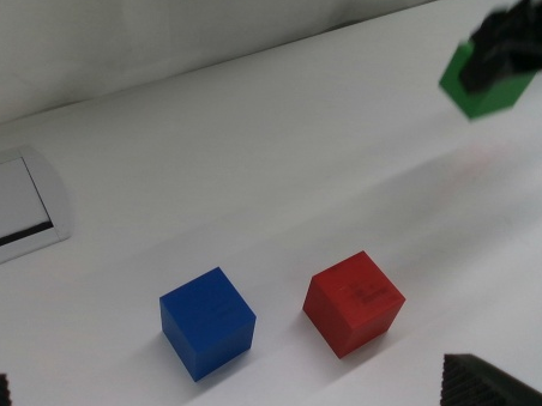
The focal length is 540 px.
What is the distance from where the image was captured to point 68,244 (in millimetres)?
450

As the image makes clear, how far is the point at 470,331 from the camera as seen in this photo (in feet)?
1.37

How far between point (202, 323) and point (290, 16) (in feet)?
1.38

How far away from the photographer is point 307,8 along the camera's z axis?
0.65 meters

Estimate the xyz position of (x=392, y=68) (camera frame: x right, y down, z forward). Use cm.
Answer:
(13.7, -15.2, 62.1)

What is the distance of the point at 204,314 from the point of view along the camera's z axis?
362 millimetres

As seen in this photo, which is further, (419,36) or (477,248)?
(419,36)

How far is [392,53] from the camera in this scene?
0.64 metres

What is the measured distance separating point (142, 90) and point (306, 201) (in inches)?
8.72

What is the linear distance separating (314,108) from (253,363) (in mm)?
284

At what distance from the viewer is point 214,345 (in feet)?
1.16

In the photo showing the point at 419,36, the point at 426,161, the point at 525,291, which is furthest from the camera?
the point at 419,36

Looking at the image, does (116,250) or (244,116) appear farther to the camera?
(244,116)

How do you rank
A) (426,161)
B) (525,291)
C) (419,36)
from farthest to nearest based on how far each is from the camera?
(419,36) > (426,161) > (525,291)

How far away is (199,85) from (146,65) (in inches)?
2.36

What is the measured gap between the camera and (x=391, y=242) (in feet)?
1.52

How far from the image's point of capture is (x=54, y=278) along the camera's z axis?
1.410 ft

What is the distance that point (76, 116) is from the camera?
53.9cm

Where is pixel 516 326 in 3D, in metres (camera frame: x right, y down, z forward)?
(0.186, 0.094, 0.422)

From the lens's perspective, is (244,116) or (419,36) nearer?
(244,116)

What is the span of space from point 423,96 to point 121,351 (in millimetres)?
404

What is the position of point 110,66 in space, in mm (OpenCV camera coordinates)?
(-163, -140, 550)

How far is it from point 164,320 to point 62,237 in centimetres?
13.5
